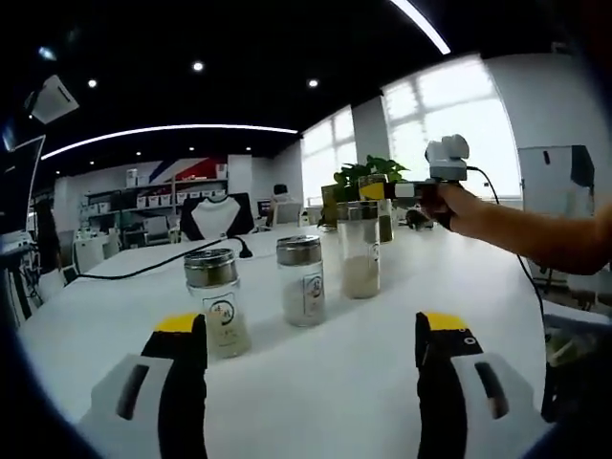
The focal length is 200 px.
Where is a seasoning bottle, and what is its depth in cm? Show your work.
Position in the image: (298, 252)
Edge pixels: (280, 283), (322, 279)
Size in pixels = √((322 − 280)² + (283 − 279)²) = 42 px
Actual size ≈ 4.1 cm
Distance from the camera = focal length × actual size / size in pixels = 200 × 4.1 / 42 = 19.5 cm
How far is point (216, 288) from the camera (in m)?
0.130
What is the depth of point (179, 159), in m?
4.278
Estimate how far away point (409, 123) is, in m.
2.194
